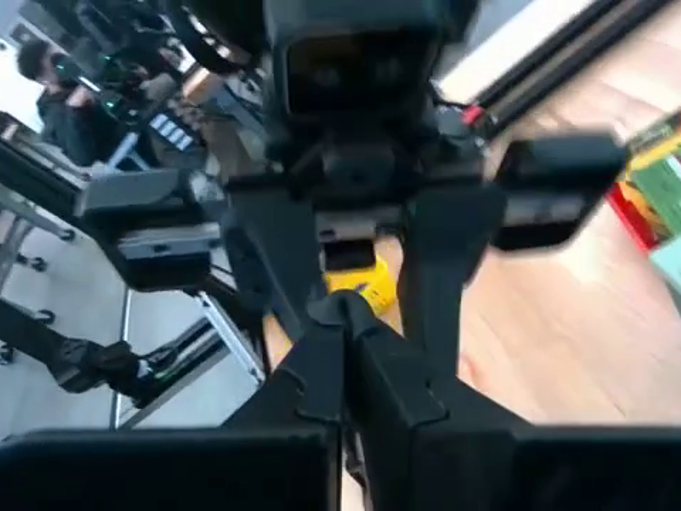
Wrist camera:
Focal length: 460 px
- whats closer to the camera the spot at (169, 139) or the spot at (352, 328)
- The nearer one is the spot at (352, 328).
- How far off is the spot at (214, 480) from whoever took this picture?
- 3.3 cm or so.
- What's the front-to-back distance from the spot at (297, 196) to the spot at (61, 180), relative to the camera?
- 34.5 cm more distance.
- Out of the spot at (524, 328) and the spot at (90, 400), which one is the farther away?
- The spot at (90, 400) sits farther back.
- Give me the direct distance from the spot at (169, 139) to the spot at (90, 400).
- It comes to 174.3 cm.
